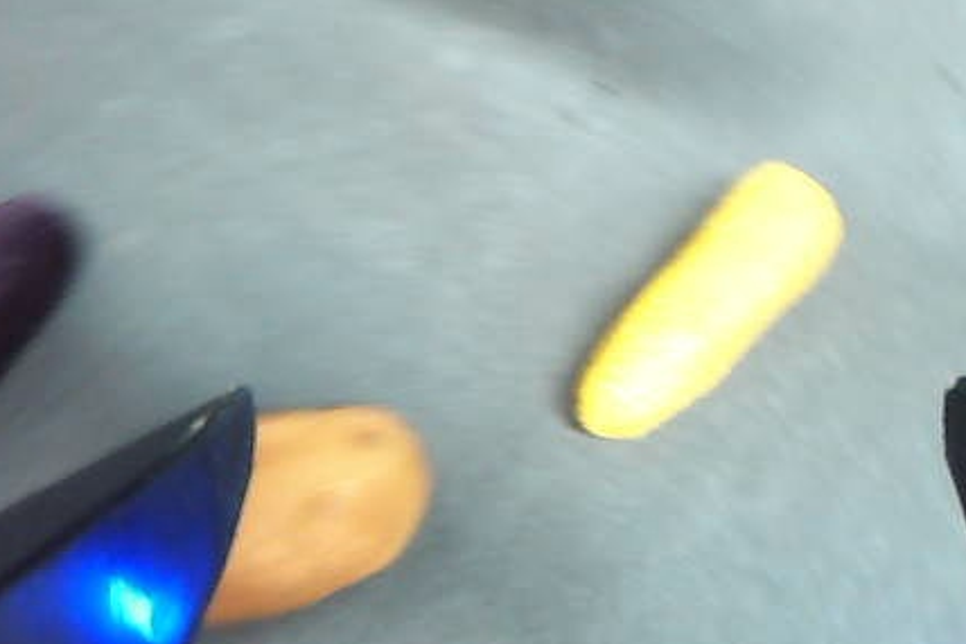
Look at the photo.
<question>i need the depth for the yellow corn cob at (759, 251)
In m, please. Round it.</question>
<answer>0.38 m</answer>
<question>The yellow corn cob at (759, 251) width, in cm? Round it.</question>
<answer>4 cm</answer>
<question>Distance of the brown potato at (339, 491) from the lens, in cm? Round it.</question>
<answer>31 cm</answer>
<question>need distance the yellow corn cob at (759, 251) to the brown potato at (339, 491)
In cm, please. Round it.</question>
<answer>17 cm</answer>
